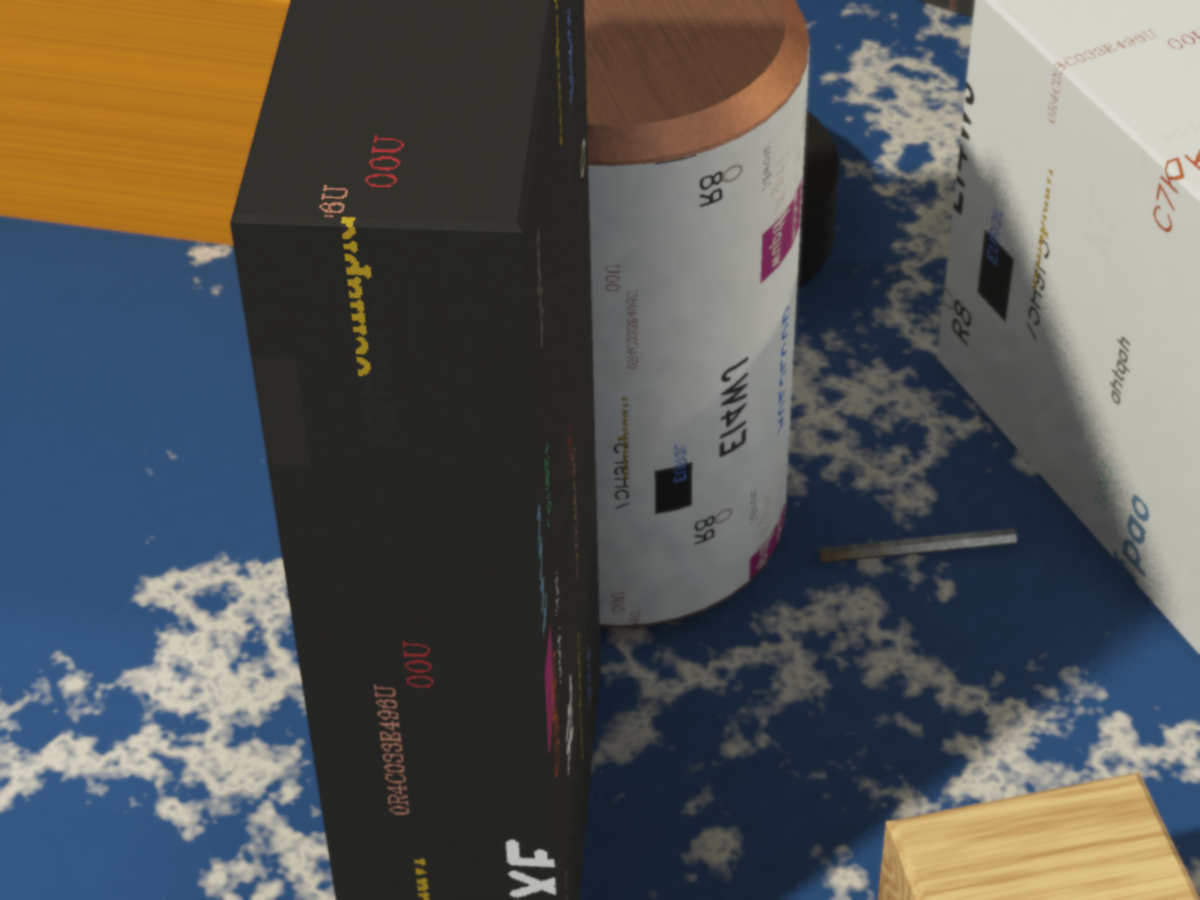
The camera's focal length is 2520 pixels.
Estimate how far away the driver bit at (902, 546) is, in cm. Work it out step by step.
Real span ~ 4.0 cm
Opposite edges: (818, 555), (1016, 535)
Apparent span = sqrt((1016 - 818)**2 + (555 - 535)**2) = 199 px
Depth = focal length * real span / apparent span = 2520 * 4.0 / 199 = 50.7 cm
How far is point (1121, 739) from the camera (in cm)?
46.9
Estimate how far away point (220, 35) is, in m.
0.531
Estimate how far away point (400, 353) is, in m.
0.308
